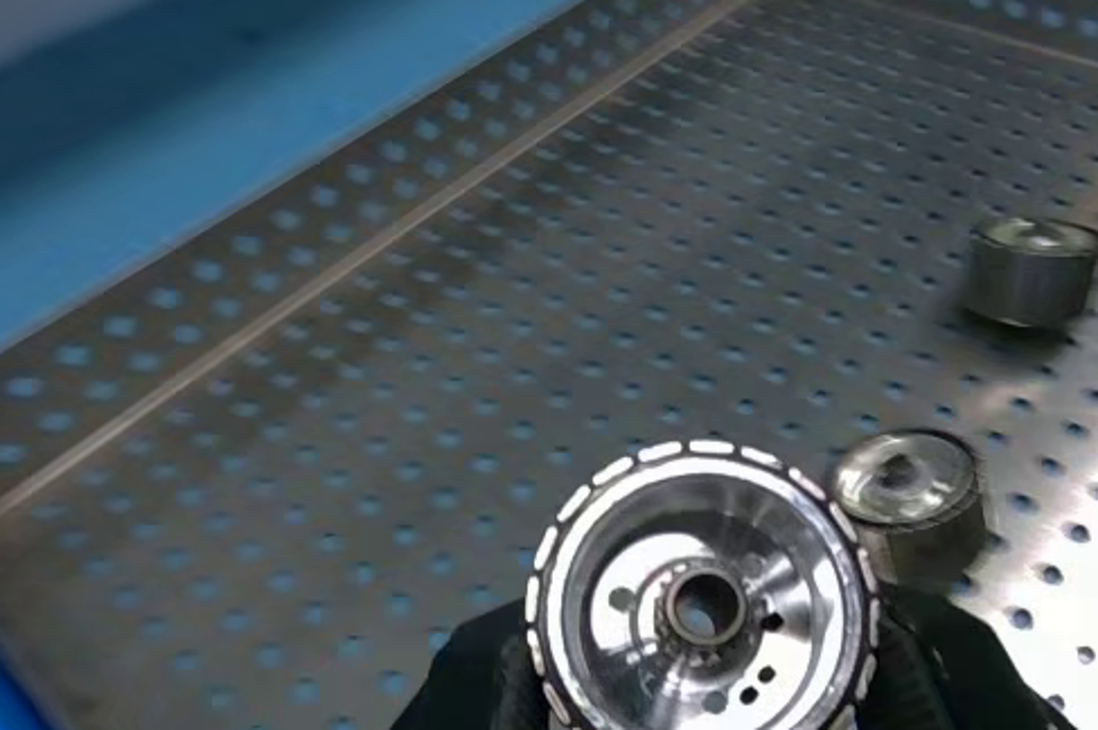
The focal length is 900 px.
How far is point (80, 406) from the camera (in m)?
0.288
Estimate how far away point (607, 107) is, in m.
0.362
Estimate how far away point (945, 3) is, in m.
0.383
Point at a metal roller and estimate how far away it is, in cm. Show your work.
Pixel: (702, 607)
Opposite edges: (528, 618), (878, 618)
Size in the image = 878 - 528 = 350 px
Physical size: about 3.6 cm
Distance from the camera = focal length * physical size / size in the image = 900 * 3.6 / 350 = 9.3 cm
